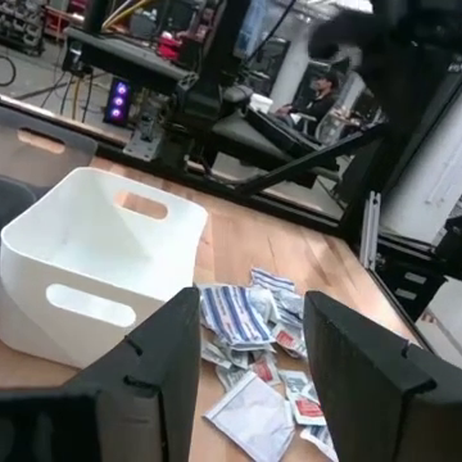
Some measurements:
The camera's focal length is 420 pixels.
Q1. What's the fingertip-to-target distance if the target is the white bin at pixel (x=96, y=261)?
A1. ~0.363 m

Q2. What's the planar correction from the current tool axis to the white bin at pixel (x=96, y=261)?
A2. left by 0.142 m, down by 0.122 m

